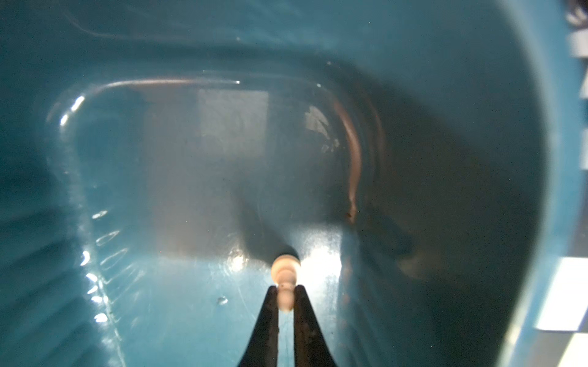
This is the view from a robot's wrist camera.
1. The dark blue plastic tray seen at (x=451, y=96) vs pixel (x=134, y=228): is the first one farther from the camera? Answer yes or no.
No
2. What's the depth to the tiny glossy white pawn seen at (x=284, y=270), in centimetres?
About 10.0 cm
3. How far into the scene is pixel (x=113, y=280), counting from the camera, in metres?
About 0.111 m
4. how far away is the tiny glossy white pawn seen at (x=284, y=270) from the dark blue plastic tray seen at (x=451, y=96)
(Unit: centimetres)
About 8.9 cm
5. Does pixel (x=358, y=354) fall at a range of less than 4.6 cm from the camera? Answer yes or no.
No
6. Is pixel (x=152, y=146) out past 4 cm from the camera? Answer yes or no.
Yes
